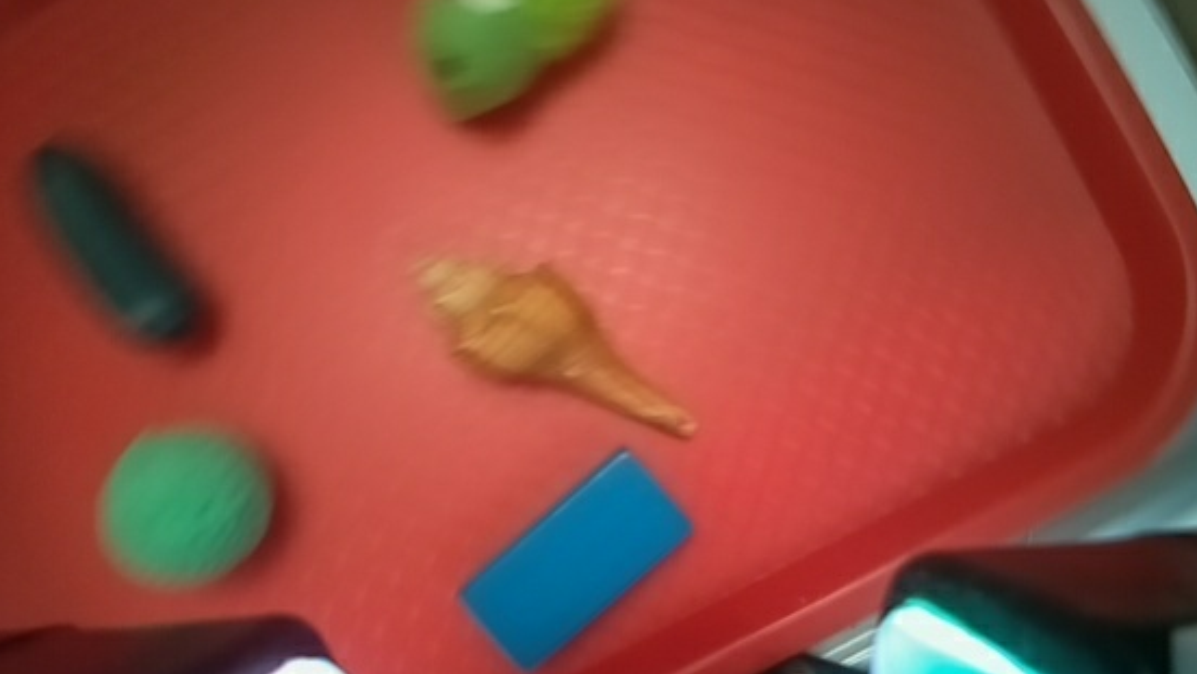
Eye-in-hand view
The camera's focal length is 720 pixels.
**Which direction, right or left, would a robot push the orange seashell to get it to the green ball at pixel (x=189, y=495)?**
left

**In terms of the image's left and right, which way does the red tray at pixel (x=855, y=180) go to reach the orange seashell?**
left

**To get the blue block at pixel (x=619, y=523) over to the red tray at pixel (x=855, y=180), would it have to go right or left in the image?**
right

